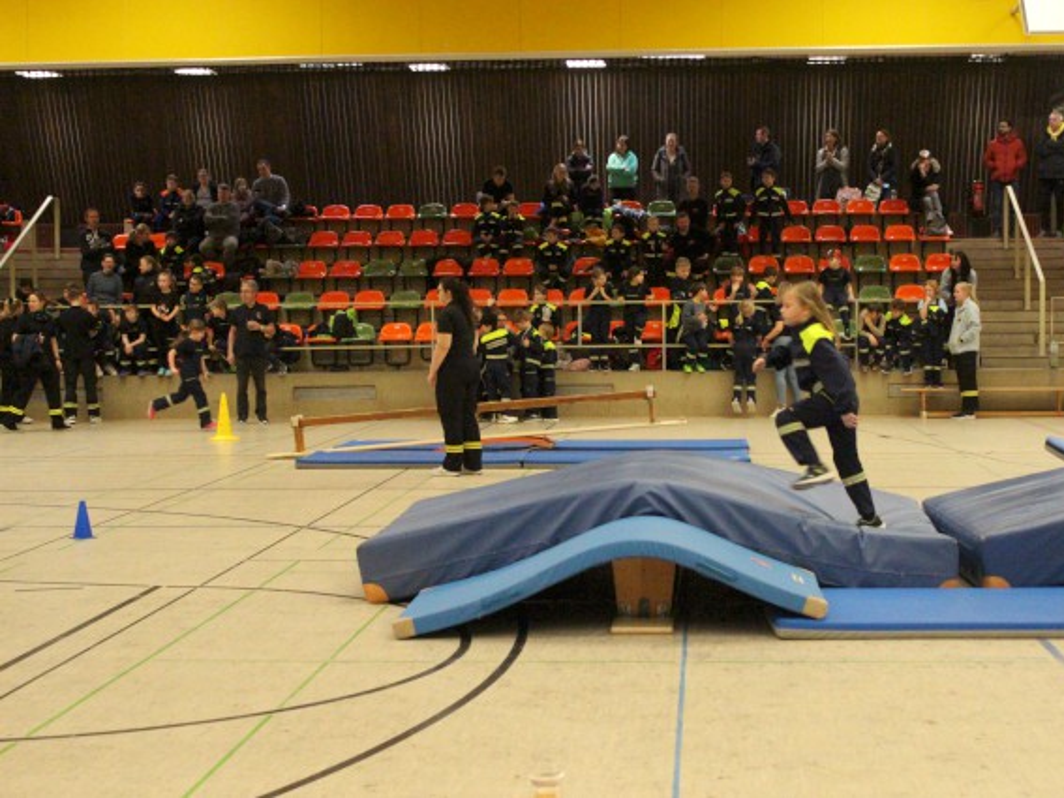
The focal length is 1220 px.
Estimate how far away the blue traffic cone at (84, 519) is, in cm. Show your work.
Endpoints: (82, 499), (82, 540)
True size ≈ 29.4 cm
Size in pixels = 540 - 499 = 41 px
Distance = focal length × true size / size in pixels = 1220 × 29.4 / 41 = 874.8 cm
